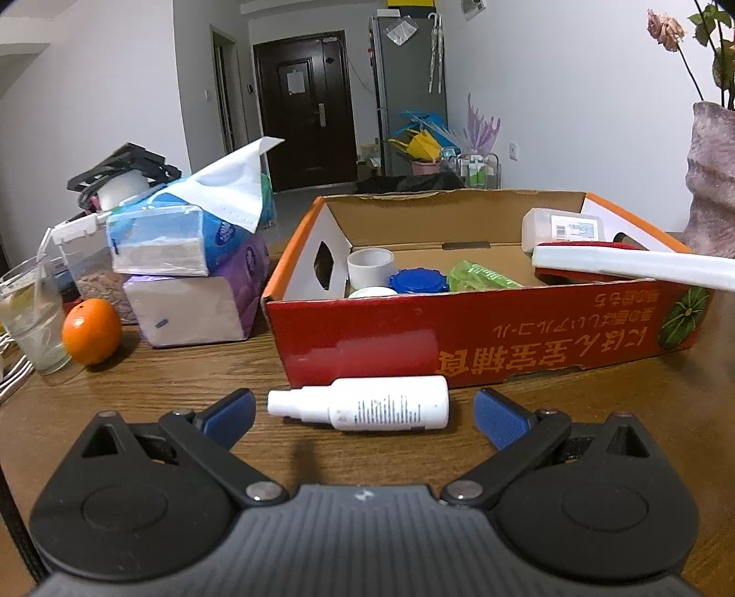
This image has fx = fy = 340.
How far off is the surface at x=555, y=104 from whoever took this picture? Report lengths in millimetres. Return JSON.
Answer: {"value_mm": 1040}
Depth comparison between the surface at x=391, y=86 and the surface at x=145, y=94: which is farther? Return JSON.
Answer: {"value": "surface at x=391, y=86"}
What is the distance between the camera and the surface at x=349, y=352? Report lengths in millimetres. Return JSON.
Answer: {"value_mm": 183}
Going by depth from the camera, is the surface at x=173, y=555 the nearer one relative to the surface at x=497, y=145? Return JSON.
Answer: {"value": true}
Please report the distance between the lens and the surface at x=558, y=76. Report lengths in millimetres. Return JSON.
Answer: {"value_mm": 945}
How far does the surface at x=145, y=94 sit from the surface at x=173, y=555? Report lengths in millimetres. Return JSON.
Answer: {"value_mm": 2812}
